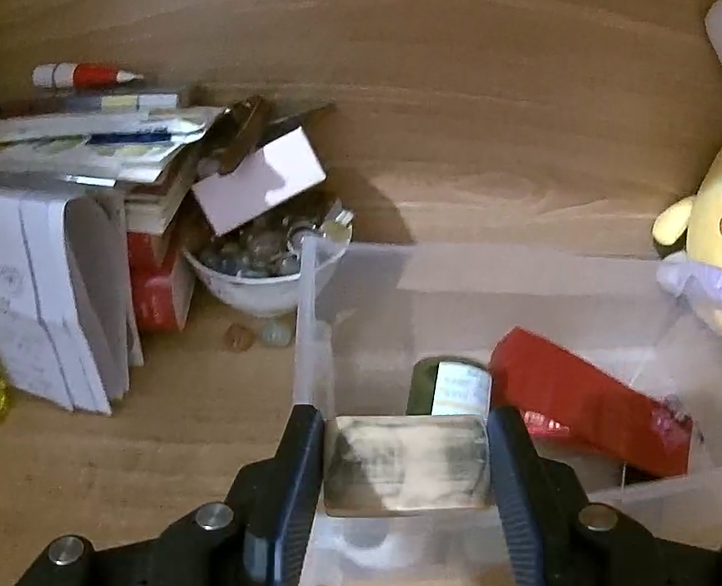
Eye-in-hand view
Camera distance of the point at (222,58)?
A) 1 inch B) 6 inches C) 12 inches D) 3 inches
-> C
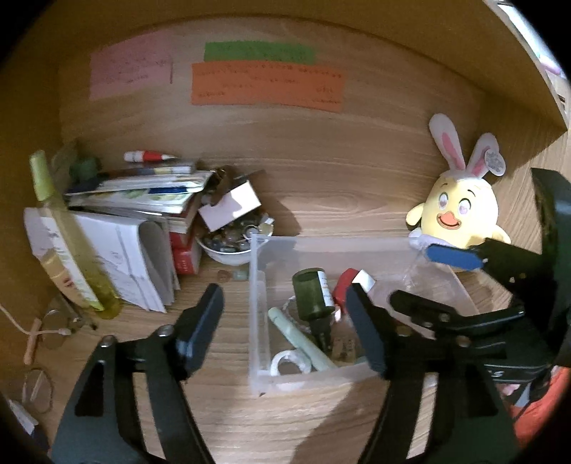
Camera distance of the point at (332,125)?
A) 7 inches B) 11 inches
-> B
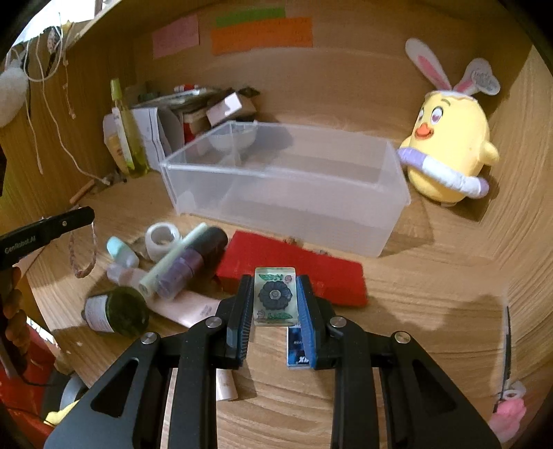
Camera distance of the point at (439,261)?
A) 3 inches B) 2 inches C) 7 inches D) 5 inches
-> C
